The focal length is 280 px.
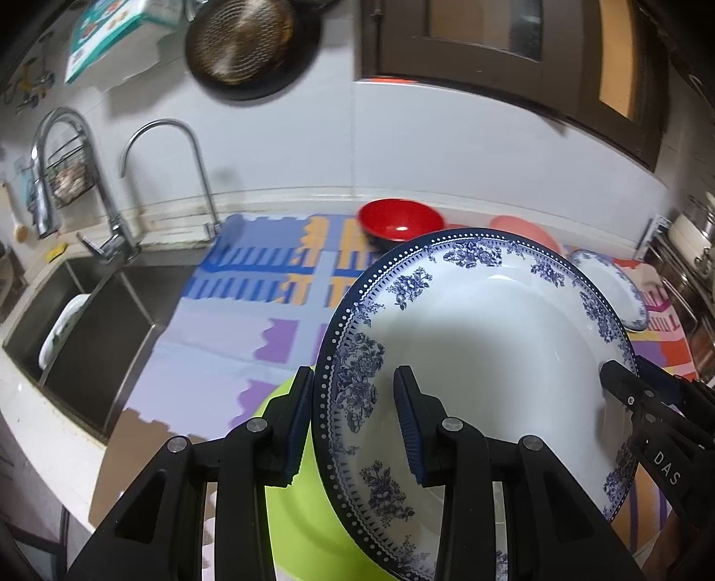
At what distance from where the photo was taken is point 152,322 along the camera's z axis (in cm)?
32.4

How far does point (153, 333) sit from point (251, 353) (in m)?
0.17

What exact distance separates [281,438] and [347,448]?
1.44 inches

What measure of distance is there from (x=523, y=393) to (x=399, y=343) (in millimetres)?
77

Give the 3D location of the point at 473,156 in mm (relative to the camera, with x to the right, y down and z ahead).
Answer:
(195, -241, 371)

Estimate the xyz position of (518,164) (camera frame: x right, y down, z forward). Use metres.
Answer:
(0.280, -0.238, 0.363)

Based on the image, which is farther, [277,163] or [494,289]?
[277,163]

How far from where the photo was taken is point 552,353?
0.13 meters

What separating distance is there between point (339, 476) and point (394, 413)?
37 millimetres

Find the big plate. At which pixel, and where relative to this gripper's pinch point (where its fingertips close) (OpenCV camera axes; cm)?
(483, 358), offset (6.9, -0.6, 0.4)

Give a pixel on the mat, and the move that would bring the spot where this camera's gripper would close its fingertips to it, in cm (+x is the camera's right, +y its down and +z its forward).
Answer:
(250, 313), offset (-12.6, -2.3, 18.9)

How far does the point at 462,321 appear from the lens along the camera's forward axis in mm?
143

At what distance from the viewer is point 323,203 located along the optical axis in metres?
0.45

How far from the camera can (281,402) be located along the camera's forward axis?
0.09m

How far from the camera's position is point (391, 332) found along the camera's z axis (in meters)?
0.13

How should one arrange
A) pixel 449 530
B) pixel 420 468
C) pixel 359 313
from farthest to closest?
pixel 359 313
pixel 420 468
pixel 449 530

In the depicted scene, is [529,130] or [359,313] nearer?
[359,313]

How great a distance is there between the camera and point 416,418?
0.267ft

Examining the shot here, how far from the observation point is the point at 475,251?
0.16 m
